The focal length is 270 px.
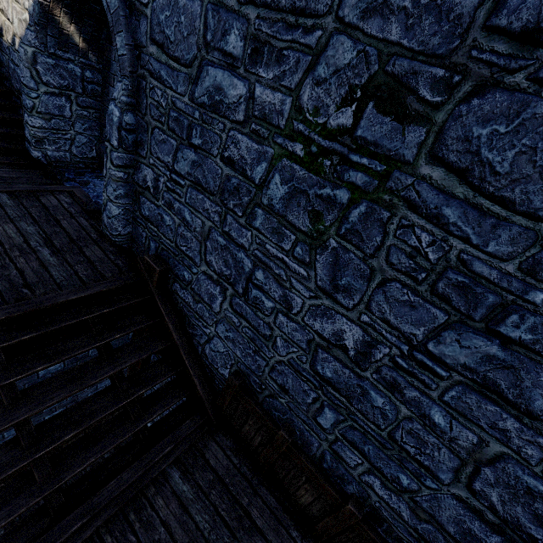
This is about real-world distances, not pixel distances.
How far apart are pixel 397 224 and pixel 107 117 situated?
408 centimetres

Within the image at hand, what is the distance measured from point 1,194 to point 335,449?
21.6 ft

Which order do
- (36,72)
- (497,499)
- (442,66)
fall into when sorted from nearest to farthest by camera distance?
(442,66) < (497,499) < (36,72)

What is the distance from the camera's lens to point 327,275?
263cm

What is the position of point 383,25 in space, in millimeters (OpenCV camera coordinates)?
(784, -1725, 1907)

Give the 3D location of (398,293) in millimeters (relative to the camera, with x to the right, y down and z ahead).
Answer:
(1067, 182, 2283)

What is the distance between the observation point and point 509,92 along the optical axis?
5.32 feet

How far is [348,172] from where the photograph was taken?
7.50 feet

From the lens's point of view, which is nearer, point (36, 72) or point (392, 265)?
point (392, 265)

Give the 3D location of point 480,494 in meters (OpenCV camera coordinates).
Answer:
(1.76, 1.87, 2.28)

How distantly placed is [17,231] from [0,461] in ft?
10.4

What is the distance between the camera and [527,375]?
1.90 m

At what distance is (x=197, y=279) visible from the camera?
12.7ft

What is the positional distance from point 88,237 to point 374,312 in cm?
477

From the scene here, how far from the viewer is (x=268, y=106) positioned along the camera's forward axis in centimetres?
257

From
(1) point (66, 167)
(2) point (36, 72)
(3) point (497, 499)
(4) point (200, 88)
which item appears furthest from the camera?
(1) point (66, 167)

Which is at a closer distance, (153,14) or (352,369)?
(352,369)

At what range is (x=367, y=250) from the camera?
7.70ft

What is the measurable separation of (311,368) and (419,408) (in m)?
1.07

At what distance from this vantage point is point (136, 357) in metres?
3.81

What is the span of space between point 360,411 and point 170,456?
2.56 m

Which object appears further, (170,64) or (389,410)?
(170,64)

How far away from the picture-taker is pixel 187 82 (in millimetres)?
3104
